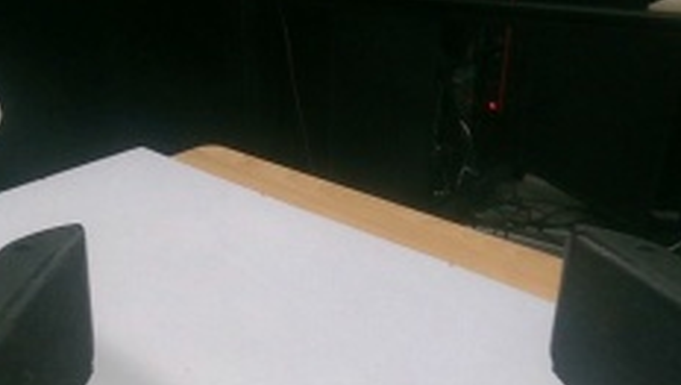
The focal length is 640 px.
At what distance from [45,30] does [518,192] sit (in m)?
1.64

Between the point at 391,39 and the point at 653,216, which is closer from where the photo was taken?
the point at 391,39

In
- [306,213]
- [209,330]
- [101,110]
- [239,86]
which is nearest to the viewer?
[209,330]

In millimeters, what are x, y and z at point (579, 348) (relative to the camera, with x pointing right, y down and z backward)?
(34, 22, -95)

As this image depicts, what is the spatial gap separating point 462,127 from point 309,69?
0.64 m

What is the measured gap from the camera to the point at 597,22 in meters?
1.10

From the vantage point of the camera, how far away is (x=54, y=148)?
1.17 metres

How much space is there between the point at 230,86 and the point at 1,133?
20.96 inches

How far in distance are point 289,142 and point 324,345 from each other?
3.937ft

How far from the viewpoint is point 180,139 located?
1.41 m

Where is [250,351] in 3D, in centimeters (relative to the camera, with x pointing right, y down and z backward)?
(-5.5, 9.7, -38.4)

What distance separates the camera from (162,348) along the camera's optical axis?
38.1 centimetres

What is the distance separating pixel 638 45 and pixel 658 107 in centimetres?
16.6

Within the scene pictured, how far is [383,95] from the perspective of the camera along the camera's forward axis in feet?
5.15

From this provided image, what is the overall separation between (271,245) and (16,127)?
0.82 m

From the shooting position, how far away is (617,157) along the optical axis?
6.057ft

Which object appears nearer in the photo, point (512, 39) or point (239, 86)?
point (239, 86)

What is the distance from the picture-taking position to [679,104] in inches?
67.05

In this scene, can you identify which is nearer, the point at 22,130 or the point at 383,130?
the point at 22,130

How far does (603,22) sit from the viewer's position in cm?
110.0

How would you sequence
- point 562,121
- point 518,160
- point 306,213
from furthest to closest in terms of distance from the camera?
1. point 518,160
2. point 562,121
3. point 306,213

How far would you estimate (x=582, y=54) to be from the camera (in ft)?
6.18

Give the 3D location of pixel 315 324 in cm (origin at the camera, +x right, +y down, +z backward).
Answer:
(-1.7, 8.6, -41.3)
